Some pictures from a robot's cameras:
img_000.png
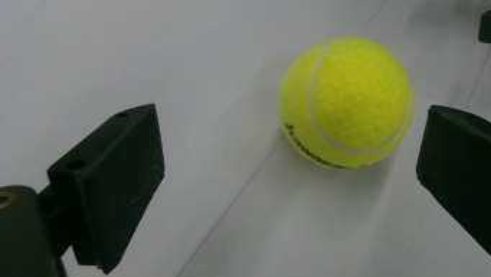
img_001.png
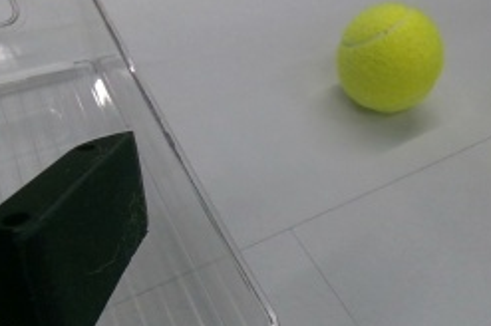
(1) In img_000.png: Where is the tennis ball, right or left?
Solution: right
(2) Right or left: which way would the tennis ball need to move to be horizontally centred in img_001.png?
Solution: left
